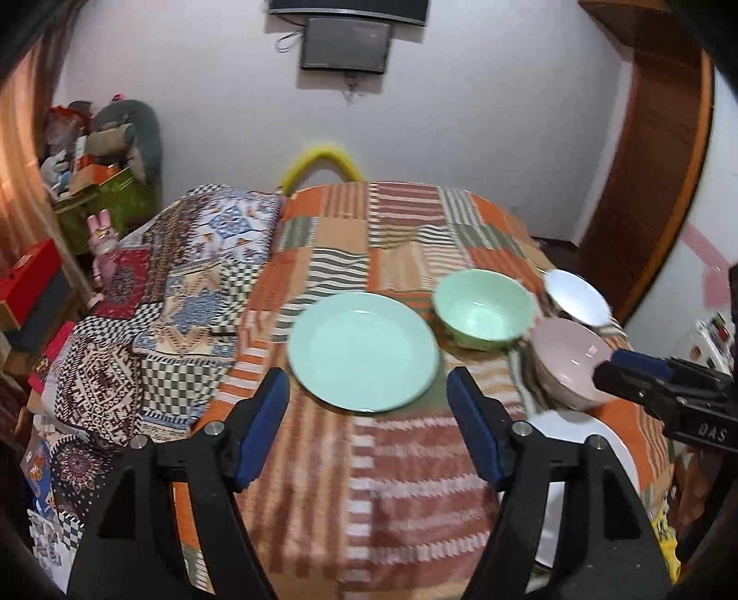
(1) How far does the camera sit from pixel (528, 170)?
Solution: About 154.1 cm.
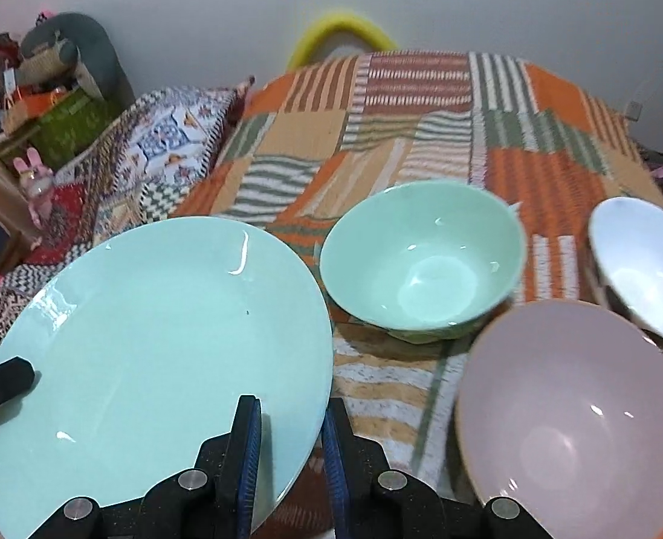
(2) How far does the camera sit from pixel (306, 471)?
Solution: About 20.2 cm.
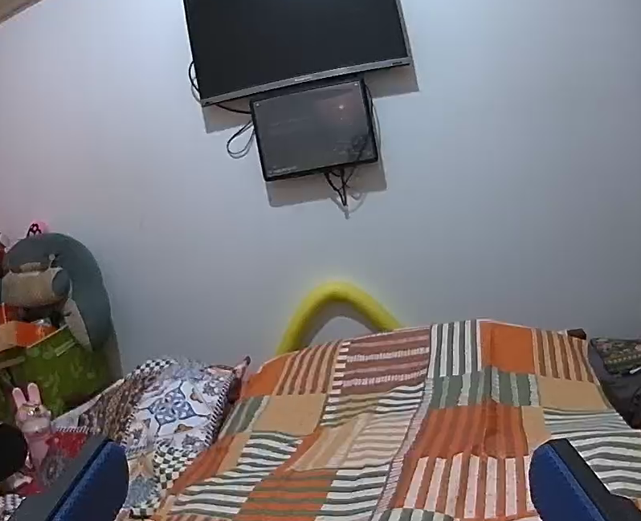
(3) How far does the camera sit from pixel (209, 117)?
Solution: About 174.3 cm.
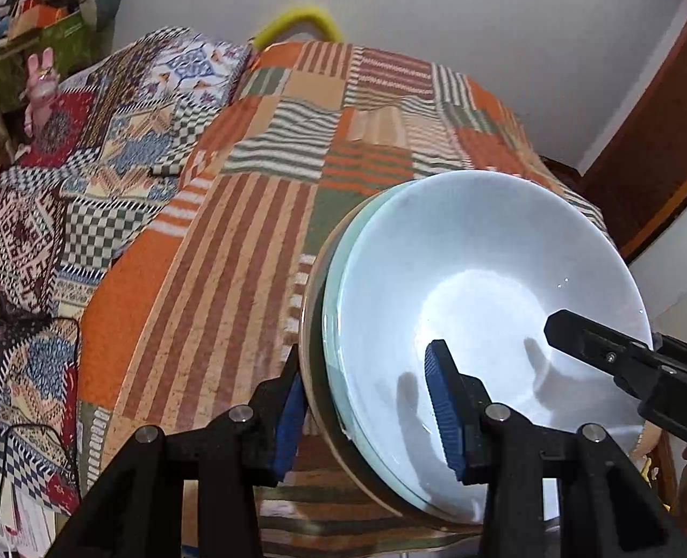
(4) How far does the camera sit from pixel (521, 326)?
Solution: About 15.0 cm.
